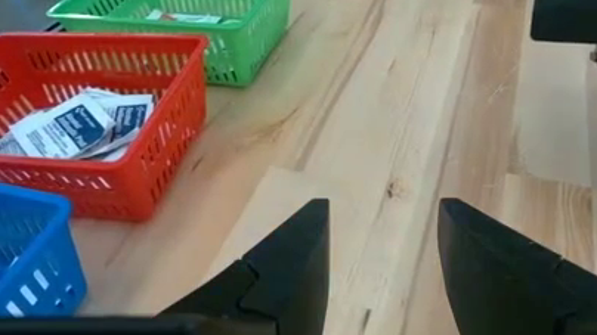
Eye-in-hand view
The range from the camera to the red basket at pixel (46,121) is 31 cm.
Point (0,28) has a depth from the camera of 248 cm.
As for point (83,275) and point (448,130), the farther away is point (448,130).
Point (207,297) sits 7 cm from the camera.
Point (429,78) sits 33 cm from the camera.
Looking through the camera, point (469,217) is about 9 cm away.
